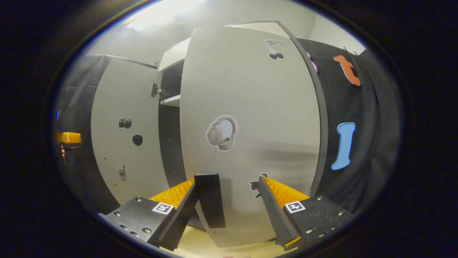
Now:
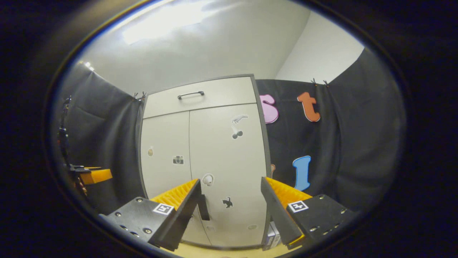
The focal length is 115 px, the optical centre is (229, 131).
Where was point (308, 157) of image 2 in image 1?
[353, 124]
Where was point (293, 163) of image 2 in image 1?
[337, 129]
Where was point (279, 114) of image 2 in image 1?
[318, 69]
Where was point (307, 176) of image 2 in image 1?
[350, 150]
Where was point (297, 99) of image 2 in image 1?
[334, 59]
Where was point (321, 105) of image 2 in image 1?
[359, 71]
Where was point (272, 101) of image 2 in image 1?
[308, 55]
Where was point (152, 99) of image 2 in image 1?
[168, 54]
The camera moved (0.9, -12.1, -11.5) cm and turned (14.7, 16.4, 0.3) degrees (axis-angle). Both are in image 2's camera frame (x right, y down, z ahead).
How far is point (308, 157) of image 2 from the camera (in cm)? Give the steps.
Same point in image 1: (353, 124)
Lens distortion: too large to triangulate
Depth by eye ≈ 61.9 cm
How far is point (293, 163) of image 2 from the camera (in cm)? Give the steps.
Same point in image 1: (337, 129)
Lens distortion: too large to triangulate
Depth by eye ≈ 62.7 cm
